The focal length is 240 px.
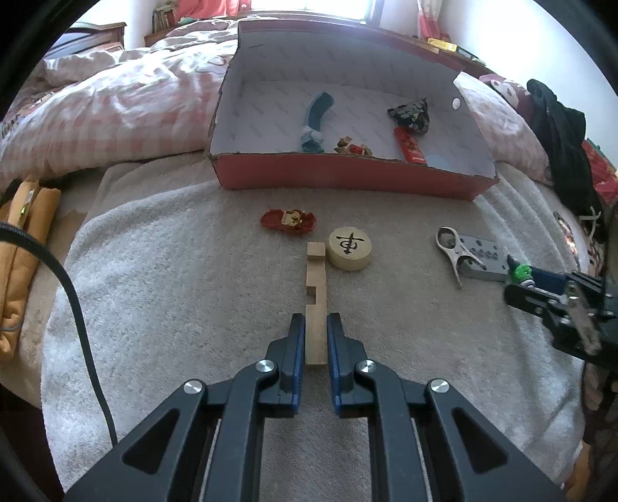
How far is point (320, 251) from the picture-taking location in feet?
0.488

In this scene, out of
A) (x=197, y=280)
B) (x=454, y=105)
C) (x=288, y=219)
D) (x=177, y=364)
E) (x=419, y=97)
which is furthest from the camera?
(x=419, y=97)

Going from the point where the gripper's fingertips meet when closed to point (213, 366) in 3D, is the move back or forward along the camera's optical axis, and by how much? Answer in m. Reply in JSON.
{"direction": "back", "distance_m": 0.020}

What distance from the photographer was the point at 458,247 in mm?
161

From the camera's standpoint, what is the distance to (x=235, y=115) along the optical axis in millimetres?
208

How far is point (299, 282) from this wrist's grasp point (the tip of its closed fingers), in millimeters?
27

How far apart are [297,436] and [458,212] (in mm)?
241

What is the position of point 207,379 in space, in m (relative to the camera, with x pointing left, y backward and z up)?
(0.057, -0.106, -0.064)

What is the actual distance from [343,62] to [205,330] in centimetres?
30.6

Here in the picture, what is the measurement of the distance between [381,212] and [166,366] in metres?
0.195

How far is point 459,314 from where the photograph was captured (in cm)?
14.3

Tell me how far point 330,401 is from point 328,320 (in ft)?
0.145

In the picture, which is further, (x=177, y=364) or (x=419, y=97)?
(x=419, y=97)

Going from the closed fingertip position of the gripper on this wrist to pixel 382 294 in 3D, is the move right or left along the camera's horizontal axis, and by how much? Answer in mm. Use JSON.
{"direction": "right", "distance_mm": 45}

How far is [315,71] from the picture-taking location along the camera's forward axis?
8.76 inches

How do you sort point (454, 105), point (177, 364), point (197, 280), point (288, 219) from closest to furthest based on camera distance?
point (177, 364) → point (197, 280) → point (288, 219) → point (454, 105)

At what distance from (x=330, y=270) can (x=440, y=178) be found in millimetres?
138

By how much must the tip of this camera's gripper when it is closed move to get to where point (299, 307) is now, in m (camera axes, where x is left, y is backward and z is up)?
(0.008, -0.007, 0.006)

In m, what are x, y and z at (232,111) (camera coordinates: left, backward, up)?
(0.083, -0.197, 0.151)

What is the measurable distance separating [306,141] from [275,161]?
0.052 m

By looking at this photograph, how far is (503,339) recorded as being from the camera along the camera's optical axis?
0.432 feet

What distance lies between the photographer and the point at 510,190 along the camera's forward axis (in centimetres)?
23.8

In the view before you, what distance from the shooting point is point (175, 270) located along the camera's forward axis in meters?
0.142

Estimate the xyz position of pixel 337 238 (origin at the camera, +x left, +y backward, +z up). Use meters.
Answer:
(-0.015, -0.155, 0.014)

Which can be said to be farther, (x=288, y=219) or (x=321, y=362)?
(x=288, y=219)

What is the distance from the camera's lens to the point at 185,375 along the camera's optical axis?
0.104 m

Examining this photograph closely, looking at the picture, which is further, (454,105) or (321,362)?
(454,105)
